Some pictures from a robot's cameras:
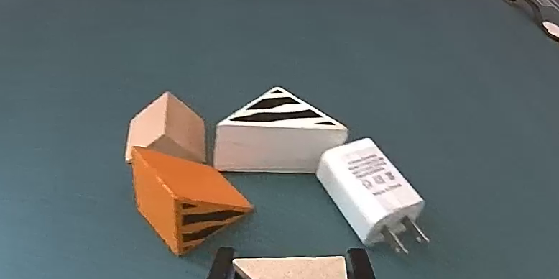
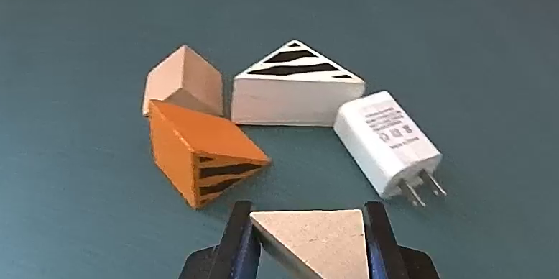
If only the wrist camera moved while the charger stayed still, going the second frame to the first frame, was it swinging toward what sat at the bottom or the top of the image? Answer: the top
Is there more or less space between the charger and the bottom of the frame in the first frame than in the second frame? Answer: less
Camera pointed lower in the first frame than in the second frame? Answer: no
